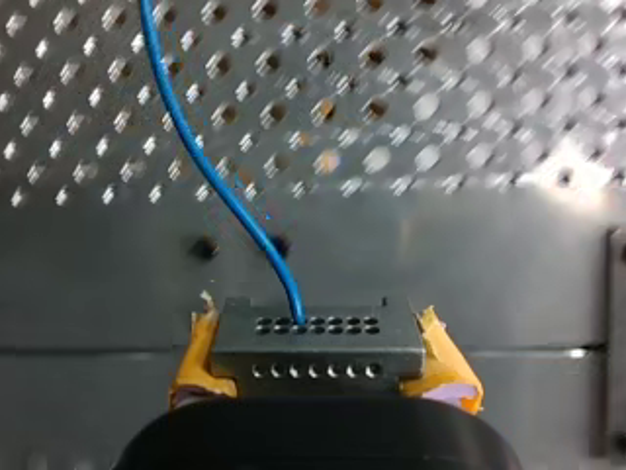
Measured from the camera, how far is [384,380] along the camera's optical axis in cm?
11.3

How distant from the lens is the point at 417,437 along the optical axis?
0.076 meters

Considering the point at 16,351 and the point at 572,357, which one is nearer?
the point at 572,357

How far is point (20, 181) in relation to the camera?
0.808ft

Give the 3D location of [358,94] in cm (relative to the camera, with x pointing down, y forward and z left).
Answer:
(-5.4, 23.0, -1.8)

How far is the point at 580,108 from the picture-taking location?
8.82 inches

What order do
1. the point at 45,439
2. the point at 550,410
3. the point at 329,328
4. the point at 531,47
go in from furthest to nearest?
the point at 45,439 → the point at 550,410 → the point at 531,47 → the point at 329,328

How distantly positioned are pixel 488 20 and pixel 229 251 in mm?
133

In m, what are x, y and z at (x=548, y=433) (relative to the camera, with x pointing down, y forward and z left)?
(0.082, 0.244, -0.098)

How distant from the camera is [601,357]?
237 millimetres

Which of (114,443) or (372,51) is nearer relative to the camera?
(372,51)

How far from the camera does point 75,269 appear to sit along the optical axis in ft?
0.821

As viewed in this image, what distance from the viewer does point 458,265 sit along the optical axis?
0.236 metres

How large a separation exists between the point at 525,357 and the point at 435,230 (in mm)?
64

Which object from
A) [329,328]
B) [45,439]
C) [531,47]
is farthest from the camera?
[45,439]

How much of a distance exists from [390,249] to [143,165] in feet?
0.348

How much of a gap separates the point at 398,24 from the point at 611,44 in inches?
3.07

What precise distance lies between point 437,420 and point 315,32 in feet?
0.595

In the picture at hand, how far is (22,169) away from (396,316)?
0.623ft

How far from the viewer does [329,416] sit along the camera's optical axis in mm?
80

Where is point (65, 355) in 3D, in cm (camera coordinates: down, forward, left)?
(5.3, 25.7, 10.9)

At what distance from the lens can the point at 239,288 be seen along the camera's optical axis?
246mm

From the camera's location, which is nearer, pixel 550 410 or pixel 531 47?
pixel 531 47
